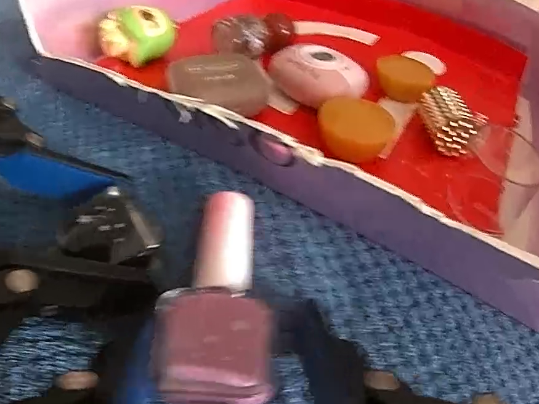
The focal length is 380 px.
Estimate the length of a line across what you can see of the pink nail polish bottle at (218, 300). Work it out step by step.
True span ~ 3.0 cm
Opposite edges: (158, 301), (257, 300)
Span in pixels = sqrt((257 - 158)**2 + (301 - 300)**2) = 99 px
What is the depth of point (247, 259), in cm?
12.5
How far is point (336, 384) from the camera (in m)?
0.08
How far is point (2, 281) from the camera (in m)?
0.08
